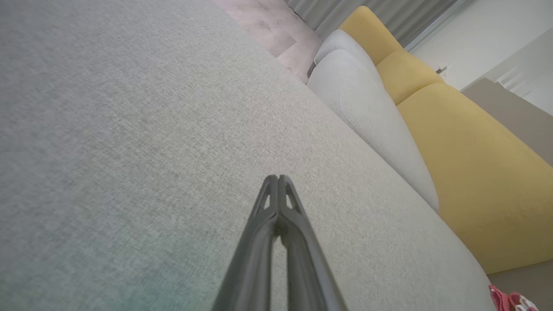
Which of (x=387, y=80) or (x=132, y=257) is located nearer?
(x=132, y=257)

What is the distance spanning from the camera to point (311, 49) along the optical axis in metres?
2.235

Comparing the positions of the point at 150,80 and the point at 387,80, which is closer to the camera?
the point at 150,80

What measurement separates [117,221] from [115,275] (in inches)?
0.97

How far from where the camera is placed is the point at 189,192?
13.0 cm

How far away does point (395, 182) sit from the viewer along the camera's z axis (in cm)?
37.2

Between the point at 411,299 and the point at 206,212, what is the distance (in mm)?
230

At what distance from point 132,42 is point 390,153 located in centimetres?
66.5

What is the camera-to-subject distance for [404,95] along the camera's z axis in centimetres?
153.6

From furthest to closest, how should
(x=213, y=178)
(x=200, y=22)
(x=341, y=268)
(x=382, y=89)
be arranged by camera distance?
1. (x=382, y=89)
2. (x=200, y=22)
3. (x=341, y=268)
4. (x=213, y=178)

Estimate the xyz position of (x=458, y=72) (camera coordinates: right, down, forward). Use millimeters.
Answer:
(1506, -770, 1689)

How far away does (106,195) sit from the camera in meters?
0.104

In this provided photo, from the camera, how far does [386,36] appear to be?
7.476 ft

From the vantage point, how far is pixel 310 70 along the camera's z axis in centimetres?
176.4

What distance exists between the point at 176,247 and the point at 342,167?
0.211 meters

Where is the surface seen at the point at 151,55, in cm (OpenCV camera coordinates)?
(-10.3, -9.0, 17.1)

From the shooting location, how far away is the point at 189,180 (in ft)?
0.441

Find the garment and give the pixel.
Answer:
(512, 300)
